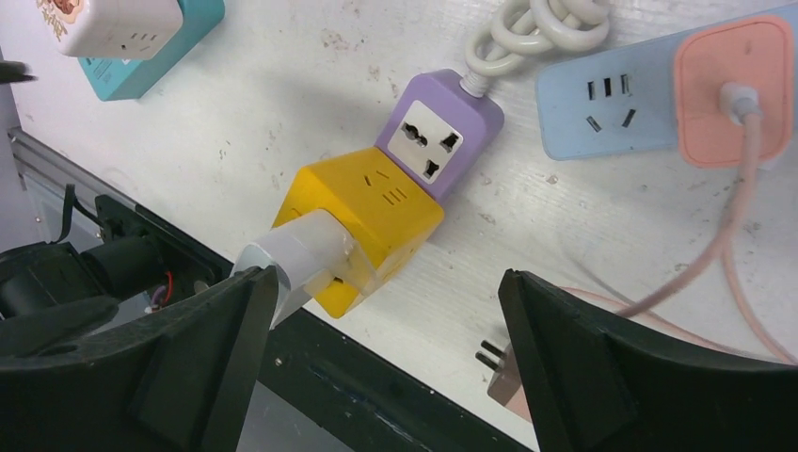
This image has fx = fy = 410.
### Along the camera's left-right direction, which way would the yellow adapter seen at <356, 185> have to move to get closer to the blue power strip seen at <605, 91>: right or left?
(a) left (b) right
b

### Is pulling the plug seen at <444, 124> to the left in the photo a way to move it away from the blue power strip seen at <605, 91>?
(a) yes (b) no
a

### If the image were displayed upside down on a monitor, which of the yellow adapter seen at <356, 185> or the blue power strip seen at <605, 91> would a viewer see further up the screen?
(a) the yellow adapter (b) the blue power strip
a

